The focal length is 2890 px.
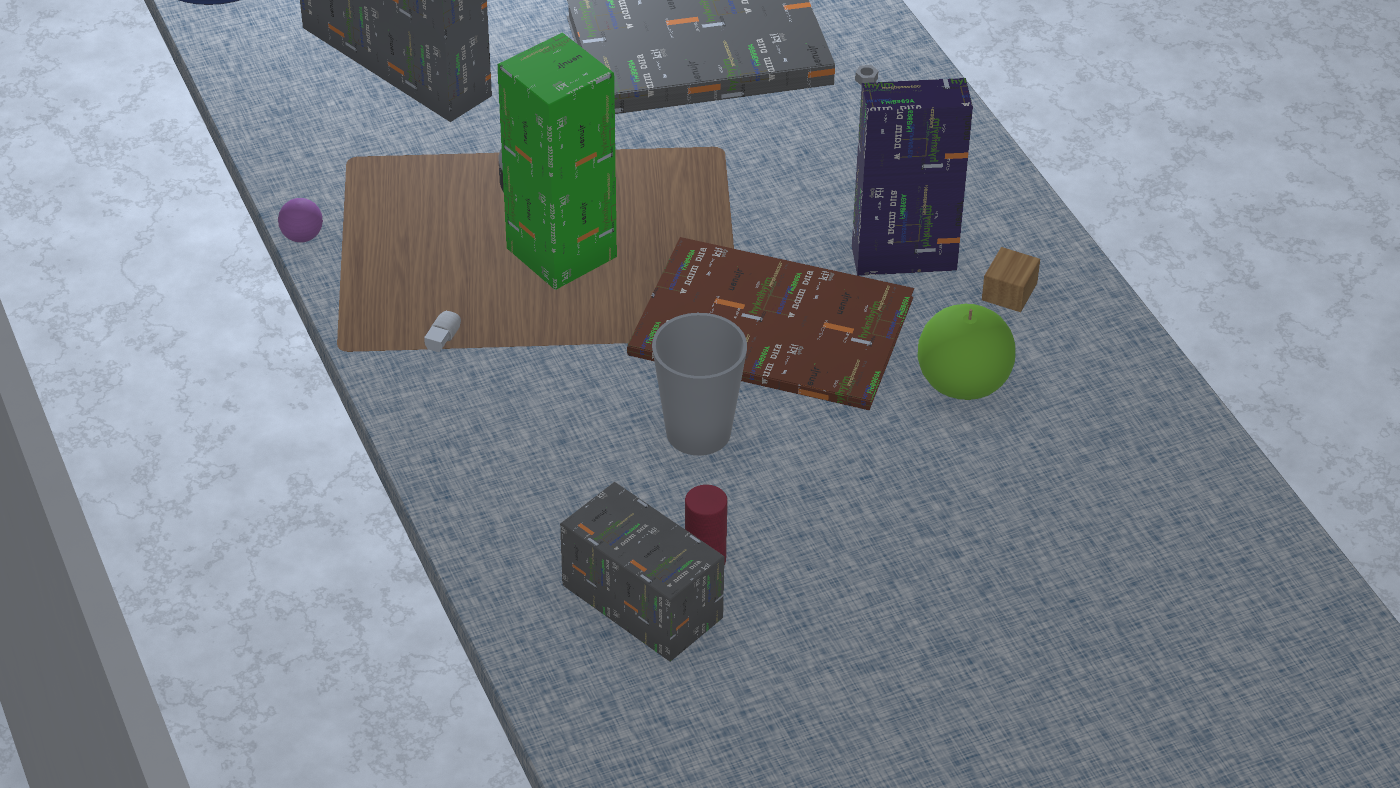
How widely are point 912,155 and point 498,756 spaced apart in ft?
2.810

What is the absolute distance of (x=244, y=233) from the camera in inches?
139.43

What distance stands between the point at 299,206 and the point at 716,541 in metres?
0.543

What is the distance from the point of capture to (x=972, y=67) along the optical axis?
12.426 ft

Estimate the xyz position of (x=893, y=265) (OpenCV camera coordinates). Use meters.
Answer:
(0.172, -0.114, 2.561)

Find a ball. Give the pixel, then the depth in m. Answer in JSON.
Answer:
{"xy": [300, 220], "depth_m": 2.563}

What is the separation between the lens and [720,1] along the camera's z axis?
2809 mm

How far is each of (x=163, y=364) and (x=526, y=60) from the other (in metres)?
1.080

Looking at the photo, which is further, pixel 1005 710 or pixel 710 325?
pixel 710 325

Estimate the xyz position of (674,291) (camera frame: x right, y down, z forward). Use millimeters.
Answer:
(-22, -90, 2533)

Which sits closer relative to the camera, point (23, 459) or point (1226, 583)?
point (23, 459)

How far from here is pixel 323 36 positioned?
2793 millimetres

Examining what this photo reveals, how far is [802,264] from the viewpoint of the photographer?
100.77 inches

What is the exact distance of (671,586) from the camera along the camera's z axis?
2.205m

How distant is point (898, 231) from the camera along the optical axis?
253.3cm

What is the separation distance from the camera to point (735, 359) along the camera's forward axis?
238.4 cm

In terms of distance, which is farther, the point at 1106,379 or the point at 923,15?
the point at 923,15

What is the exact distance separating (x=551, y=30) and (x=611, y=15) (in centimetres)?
6.5

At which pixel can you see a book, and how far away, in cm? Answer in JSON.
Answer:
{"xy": [702, 48], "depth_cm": 275.6}
